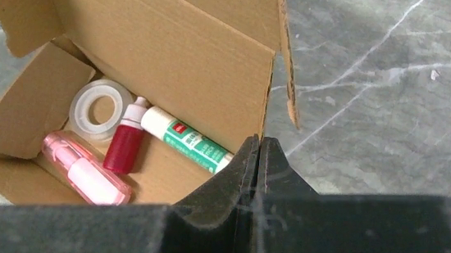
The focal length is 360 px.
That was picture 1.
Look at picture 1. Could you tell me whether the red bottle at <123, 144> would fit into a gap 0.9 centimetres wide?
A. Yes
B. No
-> B
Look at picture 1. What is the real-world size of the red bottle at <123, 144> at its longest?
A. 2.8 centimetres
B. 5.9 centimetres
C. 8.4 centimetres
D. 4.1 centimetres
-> B
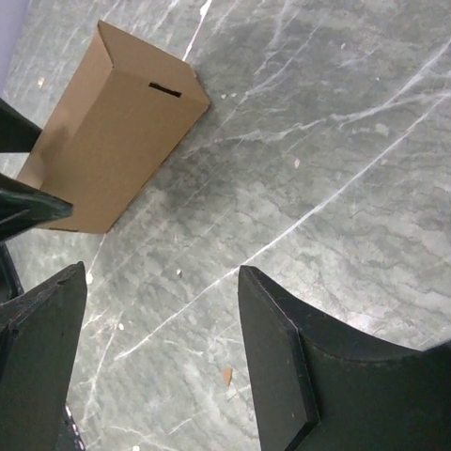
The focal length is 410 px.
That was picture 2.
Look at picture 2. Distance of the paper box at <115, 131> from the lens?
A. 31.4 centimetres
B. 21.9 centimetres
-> A
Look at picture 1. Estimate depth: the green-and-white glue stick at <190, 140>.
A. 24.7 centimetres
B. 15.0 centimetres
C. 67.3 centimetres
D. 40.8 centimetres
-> A
